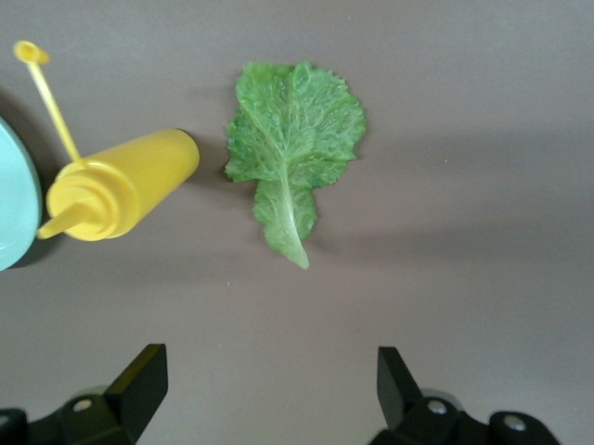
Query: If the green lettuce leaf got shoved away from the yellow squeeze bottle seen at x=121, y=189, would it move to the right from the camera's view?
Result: yes
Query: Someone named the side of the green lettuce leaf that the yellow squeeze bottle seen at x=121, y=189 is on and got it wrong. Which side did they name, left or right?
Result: right
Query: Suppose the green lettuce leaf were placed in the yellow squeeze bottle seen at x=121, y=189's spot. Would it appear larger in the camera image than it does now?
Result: yes
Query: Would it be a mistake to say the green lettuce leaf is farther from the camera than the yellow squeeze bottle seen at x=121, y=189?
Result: no
